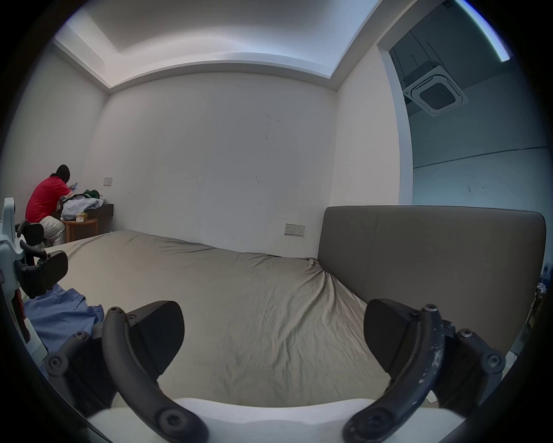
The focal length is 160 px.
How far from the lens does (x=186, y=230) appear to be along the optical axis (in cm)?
134.9

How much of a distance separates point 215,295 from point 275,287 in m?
0.323

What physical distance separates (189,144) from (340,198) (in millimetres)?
1443

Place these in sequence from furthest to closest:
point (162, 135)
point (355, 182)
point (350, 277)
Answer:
point (162, 135)
point (355, 182)
point (350, 277)

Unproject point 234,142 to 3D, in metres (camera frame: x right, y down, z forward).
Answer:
(-0.377, -0.722, 1.337)

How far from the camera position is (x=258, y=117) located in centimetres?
133.9

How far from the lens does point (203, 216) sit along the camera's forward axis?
1358 mm

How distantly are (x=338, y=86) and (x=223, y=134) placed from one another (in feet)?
4.435

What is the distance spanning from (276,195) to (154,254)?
3.526 ft

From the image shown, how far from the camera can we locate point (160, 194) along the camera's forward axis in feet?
4.241

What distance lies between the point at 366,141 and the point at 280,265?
108.8 centimetres

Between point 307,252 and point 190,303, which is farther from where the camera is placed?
point 307,252

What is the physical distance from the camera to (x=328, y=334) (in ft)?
1.556

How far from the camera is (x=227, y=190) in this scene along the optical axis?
1.365 metres

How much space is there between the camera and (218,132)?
1312mm

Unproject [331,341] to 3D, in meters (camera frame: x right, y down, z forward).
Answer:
(0.185, 0.400, 0.438)

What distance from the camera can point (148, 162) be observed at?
124.8 centimetres

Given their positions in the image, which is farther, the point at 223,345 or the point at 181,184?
the point at 181,184

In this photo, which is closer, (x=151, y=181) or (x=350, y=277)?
(x=350, y=277)

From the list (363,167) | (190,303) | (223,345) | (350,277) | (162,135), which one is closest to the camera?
(223,345)

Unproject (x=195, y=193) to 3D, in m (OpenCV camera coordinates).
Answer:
(-0.722, -0.251, 1.335)

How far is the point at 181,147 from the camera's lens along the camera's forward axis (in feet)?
4.207

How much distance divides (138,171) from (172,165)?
434mm
